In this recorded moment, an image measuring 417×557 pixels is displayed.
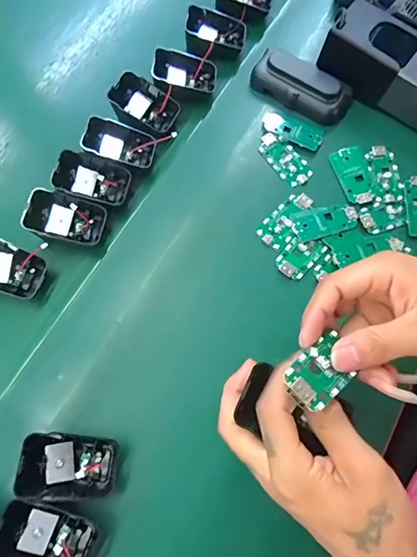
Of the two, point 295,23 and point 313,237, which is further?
point 295,23

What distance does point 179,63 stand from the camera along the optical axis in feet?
1.422

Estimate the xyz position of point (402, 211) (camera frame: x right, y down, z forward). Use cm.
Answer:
(19.2, -6.6, 39.2)

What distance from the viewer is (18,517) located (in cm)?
27.4

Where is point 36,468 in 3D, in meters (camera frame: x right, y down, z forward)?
(-0.126, 0.139, 0.291)

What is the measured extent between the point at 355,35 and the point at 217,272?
0.271m

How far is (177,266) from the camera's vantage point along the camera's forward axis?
37.8cm

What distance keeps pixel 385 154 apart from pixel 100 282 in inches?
12.46

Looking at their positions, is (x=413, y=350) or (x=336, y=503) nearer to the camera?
(x=336, y=503)

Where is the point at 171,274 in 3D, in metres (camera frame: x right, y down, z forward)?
(-0.035, -0.003, 0.377)

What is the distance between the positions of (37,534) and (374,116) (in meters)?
0.494

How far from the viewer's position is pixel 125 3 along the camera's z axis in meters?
0.505

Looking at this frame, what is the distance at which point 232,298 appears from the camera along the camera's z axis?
37.7 cm

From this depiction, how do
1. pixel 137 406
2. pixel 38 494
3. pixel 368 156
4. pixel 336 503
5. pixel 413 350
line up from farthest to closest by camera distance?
1. pixel 368 156
2. pixel 137 406
3. pixel 38 494
4. pixel 413 350
5. pixel 336 503

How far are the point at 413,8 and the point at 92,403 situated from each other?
0.503m

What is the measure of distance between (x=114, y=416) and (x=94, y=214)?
188 millimetres

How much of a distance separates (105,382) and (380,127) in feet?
1.251

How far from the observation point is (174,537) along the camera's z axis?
0.326 metres

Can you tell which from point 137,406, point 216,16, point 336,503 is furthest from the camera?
point 216,16

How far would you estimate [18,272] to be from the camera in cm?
36.8

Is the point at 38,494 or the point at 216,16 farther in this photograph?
the point at 216,16

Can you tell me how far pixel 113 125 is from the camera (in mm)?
403

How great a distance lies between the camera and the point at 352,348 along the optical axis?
0.242m
